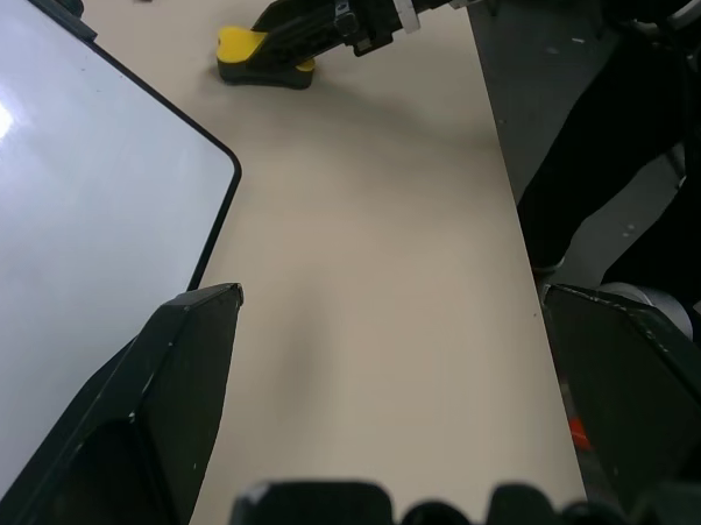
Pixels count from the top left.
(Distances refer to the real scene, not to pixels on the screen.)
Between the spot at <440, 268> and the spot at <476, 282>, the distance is 20 mm.
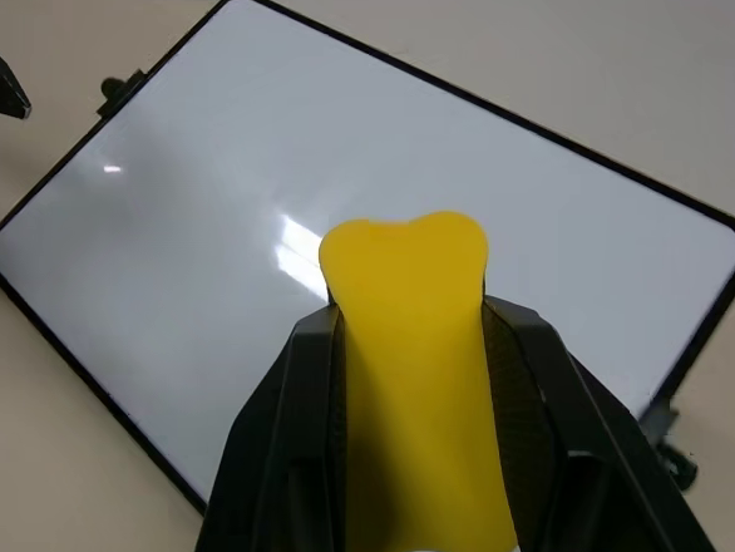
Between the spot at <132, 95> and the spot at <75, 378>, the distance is 147 mm.
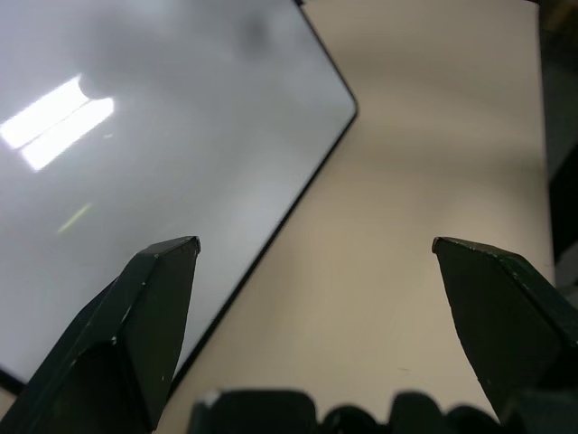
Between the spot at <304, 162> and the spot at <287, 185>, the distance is 28 mm.
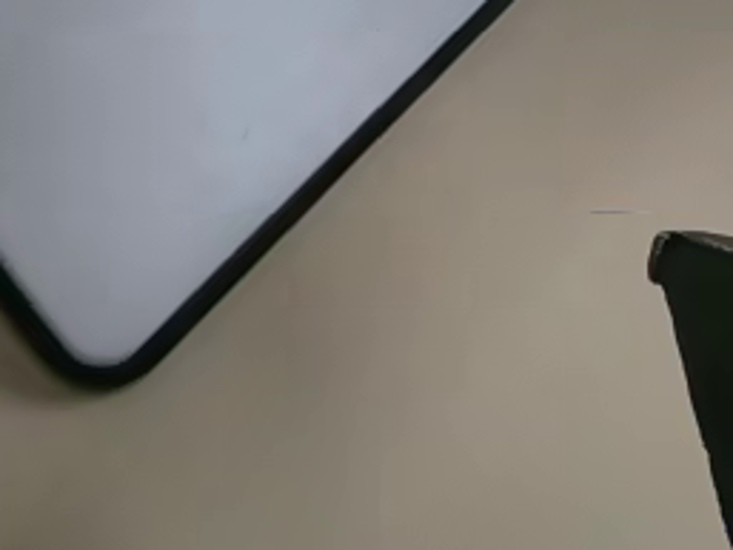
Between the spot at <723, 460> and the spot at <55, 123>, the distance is 109 mm.
